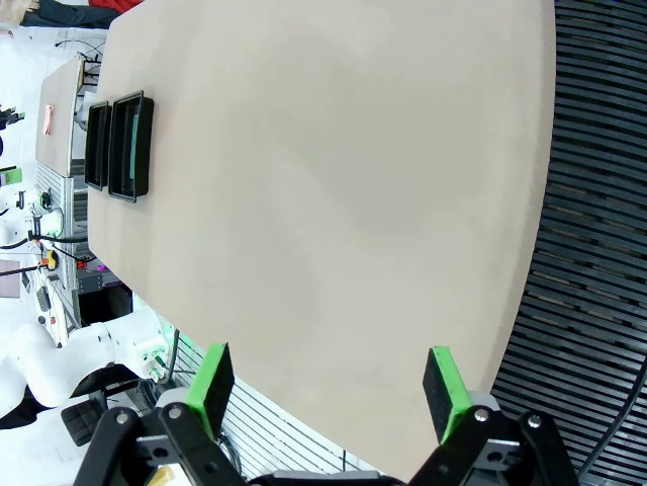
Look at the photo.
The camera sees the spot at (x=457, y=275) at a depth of eleven inches.
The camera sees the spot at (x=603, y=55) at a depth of seven inches.
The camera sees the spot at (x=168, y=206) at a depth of twenty-one inches.
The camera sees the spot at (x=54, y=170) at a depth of sixty-one inches.
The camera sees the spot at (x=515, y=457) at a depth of three inches.
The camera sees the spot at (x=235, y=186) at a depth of seventeen inches.
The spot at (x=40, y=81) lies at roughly eighty-five inches from the camera.
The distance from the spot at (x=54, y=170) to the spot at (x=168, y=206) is sixty-five inches.
